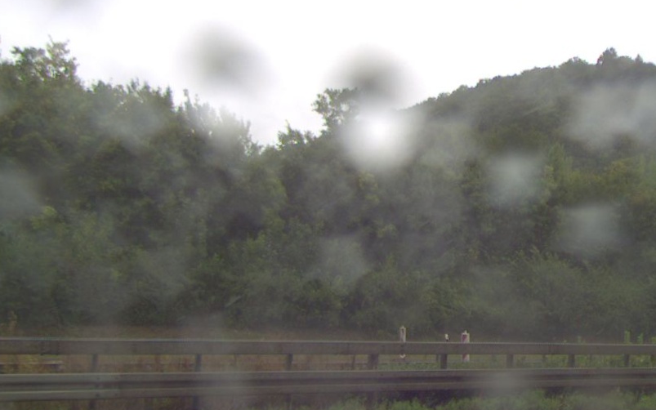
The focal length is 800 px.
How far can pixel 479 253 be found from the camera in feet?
156

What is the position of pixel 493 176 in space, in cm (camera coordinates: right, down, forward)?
(998, -164, 4851)

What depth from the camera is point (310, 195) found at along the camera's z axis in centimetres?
4165

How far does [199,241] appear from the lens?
118ft

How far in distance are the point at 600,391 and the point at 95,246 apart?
27.0 metres

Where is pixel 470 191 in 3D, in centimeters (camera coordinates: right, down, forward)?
(816, -73, 4559)

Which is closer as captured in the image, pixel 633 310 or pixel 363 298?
pixel 363 298

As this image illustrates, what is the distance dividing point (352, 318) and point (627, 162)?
26094 mm

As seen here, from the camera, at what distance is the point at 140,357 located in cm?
1132

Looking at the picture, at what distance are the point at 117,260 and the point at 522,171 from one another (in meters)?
24.0

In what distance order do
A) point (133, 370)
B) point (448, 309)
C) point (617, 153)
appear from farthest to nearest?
point (617, 153), point (448, 309), point (133, 370)

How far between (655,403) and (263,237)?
2759 cm

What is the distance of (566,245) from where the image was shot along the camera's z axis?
49.1 m

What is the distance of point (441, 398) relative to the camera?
12609mm

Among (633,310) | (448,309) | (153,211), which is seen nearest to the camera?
(153,211)

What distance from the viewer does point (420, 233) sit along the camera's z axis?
45.7 meters

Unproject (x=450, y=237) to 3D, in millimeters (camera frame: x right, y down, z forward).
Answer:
(6917, 1731, 44998)

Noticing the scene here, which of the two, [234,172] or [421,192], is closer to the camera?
[234,172]

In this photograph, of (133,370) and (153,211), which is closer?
(133,370)

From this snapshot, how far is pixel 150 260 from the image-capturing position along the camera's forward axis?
3553 centimetres

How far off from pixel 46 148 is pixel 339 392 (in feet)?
91.8

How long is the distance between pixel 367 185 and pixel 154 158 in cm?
1174

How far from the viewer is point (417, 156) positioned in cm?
4317
